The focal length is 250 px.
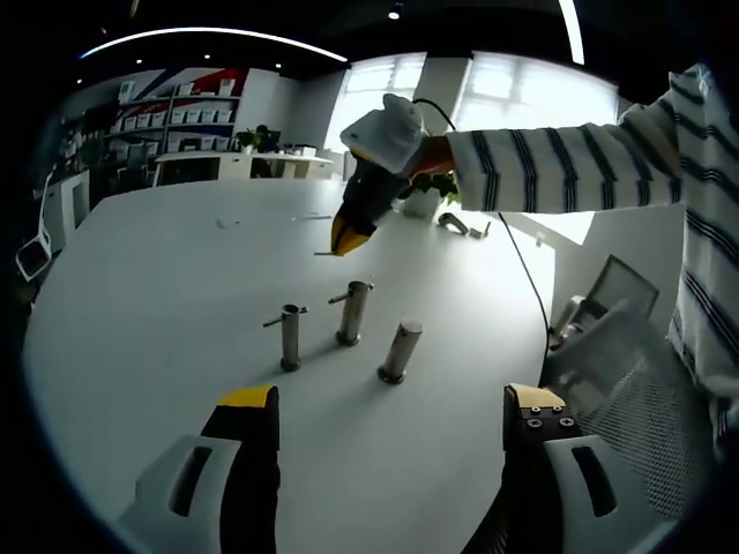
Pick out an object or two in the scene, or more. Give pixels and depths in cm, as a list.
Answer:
- bare metal pin [398, 352]: 20.0 cm

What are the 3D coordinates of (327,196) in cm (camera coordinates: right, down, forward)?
(-21.1, -30.7, 84.1)

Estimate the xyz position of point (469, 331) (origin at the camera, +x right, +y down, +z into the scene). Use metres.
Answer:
(0.120, 0.074, 0.322)

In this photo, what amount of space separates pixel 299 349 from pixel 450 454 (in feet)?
0.557

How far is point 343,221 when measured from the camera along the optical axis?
0.289 metres

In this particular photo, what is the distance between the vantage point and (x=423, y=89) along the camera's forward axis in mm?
2338

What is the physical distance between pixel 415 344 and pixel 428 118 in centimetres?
302.7

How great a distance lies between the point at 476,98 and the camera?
6.648 ft

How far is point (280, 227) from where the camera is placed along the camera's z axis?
47.1 cm

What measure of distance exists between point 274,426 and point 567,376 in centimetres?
35.1

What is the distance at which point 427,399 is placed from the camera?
20.5cm

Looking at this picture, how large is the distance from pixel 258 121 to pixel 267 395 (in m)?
5.859

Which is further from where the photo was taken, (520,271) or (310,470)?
(520,271)

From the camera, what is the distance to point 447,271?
1.617 ft

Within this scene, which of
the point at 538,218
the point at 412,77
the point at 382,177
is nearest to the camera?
the point at 382,177

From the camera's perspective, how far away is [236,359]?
18.2cm

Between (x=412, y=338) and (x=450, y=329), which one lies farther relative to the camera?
(x=450, y=329)

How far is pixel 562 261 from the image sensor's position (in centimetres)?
184.8
